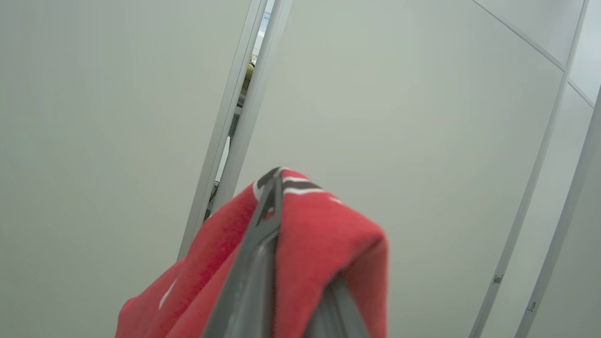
Operator: Please tell me the depth of the point at [486, 89] as seen from the camera. Roughly is fine. Spell it out.
Robot: eighty-one centimetres
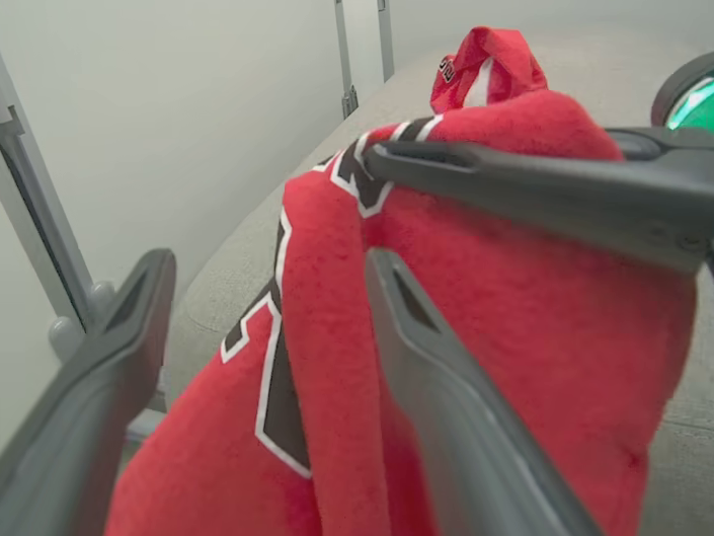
Operator: Please tell me the depth of the point at [684, 329] as seen from the camera. Roughly is fine. Spell it out.
Robot: fifteen centimetres
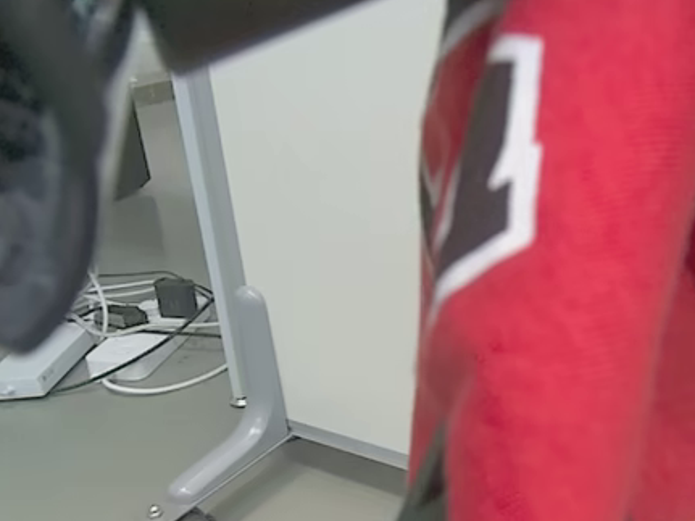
Operator: Please tell me the depth of the point at [199, 520] as seen from the camera. Roughly is fine. Spell it out.
Robot: eighty-five centimetres
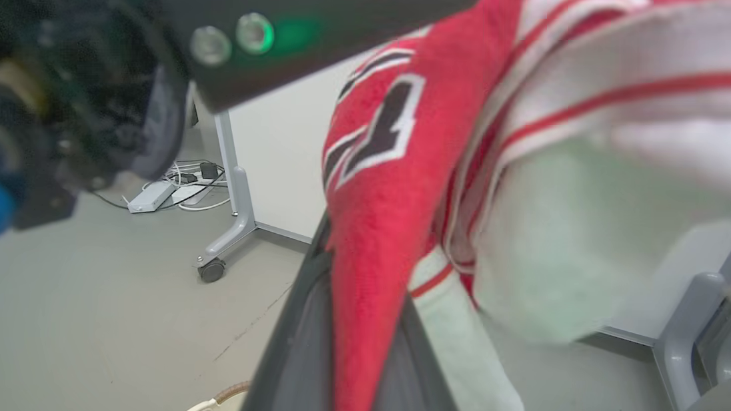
Operator: Please tell me the depth of the point at [189, 362] as seen from the camera. Roughly is fine. Spell it out.
Robot: sixty-three centimetres
